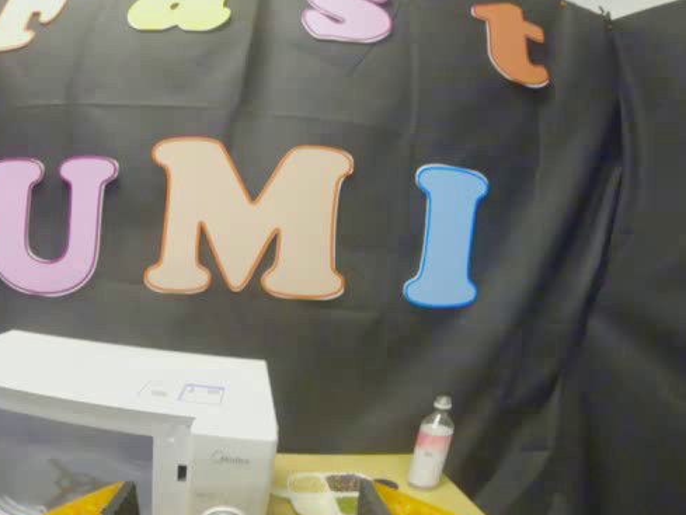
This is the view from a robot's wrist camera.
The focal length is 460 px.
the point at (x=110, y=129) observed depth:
708 mm
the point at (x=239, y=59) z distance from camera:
754 mm
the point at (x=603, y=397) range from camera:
820 mm
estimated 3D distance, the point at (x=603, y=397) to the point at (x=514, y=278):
373 mm
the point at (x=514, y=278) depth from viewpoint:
873 mm
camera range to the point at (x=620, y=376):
793 mm
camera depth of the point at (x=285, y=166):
771 mm
